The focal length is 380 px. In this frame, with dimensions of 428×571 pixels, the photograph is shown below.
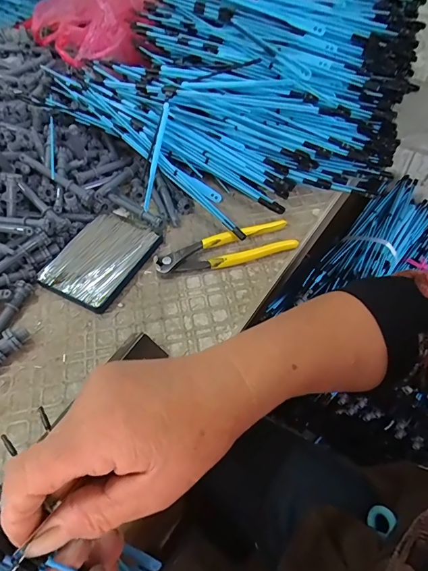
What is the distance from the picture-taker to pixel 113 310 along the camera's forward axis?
16.41 inches

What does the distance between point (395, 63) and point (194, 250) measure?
1.296 ft

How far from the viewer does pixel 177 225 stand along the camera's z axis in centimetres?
48.8

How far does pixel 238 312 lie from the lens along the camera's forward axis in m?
0.406

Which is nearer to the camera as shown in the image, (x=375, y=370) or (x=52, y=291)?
(x=375, y=370)

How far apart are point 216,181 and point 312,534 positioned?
424 mm

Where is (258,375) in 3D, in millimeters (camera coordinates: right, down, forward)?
(24, 49, 210)

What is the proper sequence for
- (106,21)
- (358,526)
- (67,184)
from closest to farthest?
(358,526)
(67,184)
(106,21)

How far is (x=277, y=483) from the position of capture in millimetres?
484

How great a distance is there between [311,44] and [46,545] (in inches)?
23.33

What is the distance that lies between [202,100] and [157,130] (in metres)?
0.071

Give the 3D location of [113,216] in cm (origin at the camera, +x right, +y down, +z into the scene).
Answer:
(-13.1, -9.0, 49.8)

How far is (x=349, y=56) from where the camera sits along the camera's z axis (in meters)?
0.501

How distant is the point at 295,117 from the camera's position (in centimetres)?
48.8

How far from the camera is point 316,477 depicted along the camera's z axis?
48.1cm

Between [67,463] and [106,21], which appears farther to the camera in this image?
[106,21]

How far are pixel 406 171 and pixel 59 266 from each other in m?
0.735

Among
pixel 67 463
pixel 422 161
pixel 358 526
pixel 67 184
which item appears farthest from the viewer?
pixel 422 161

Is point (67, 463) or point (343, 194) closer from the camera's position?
point (67, 463)

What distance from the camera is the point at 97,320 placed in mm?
410

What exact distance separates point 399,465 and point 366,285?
324mm

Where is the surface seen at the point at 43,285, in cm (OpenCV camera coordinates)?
(-19.3, 0.0, 43.4)

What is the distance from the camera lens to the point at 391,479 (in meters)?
0.480
